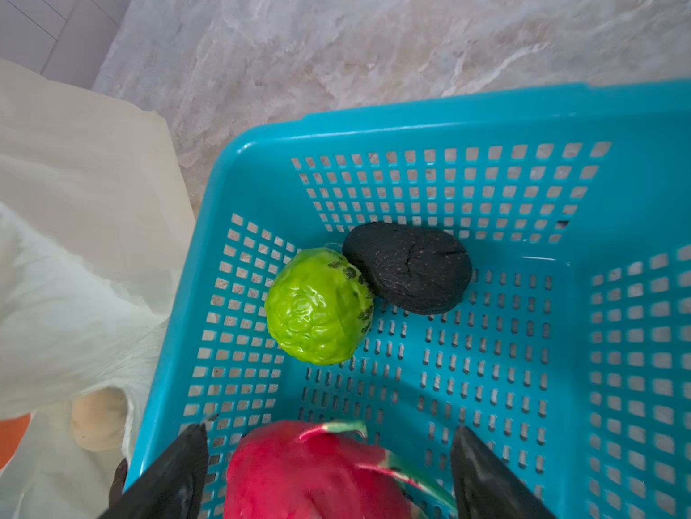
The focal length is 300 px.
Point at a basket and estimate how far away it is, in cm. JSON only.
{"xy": [600, 195], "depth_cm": 15.4}
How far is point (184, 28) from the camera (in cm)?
47.6
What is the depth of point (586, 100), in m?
0.127
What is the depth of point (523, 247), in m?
0.209
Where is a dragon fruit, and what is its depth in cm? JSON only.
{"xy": [302, 473], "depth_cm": 15.8}
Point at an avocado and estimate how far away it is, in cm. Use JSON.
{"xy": [412, 262], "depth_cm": 19.6}
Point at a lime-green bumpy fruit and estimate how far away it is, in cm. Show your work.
Position in the image: (320, 305)
Opposite edges: (289, 353), (349, 263)
Span in pixels = √((349 - 289)² + (353 - 263)²) = 108 px
True span ≈ 7.1 cm
Distance from the camera = focal length × true span / span in pixels = 300 × 7.1 / 108 = 19.7 cm
